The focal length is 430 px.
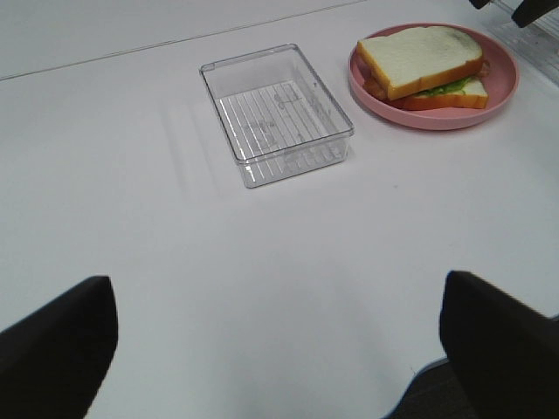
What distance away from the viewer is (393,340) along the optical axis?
0.358 meters

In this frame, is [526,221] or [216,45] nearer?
[526,221]

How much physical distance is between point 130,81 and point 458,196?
463 millimetres

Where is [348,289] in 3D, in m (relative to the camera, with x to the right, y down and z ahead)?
(0.064, 0.090, 0.390)

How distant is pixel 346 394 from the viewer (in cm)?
33.2

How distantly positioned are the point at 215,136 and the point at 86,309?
444mm

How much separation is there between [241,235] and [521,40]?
0.482 m

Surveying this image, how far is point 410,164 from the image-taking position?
0.486 metres

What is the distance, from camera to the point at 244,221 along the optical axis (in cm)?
44.6

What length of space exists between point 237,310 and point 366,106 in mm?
314

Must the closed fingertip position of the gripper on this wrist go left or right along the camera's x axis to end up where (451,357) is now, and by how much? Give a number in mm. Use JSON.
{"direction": "right", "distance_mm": 46}

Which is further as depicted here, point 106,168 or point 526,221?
point 106,168

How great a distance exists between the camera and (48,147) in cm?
53.7

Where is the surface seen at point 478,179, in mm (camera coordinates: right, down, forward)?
(215, -12, 467)

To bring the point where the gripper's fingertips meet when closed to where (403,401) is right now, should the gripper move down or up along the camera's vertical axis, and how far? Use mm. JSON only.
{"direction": "down", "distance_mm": 131}

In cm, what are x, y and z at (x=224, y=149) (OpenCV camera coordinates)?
(-6.4, -4.9, 51.9)

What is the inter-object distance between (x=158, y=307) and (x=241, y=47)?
429 mm

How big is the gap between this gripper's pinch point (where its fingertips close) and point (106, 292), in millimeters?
46

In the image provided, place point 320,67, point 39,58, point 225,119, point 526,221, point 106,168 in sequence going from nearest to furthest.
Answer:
1. point 526,221
2. point 106,168
3. point 225,119
4. point 320,67
5. point 39,58

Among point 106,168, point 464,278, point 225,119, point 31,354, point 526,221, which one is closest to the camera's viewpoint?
point 31,354

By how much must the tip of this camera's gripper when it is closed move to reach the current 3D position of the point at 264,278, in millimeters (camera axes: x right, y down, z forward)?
(-13, 51, 280)

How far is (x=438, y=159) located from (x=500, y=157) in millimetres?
67

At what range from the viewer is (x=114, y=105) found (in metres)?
0.585

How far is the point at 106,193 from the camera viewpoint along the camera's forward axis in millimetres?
481

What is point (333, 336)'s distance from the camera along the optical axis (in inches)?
14.27

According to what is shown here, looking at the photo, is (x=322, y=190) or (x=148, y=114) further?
(x=148, y=114)

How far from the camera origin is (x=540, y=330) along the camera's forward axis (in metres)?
0.086
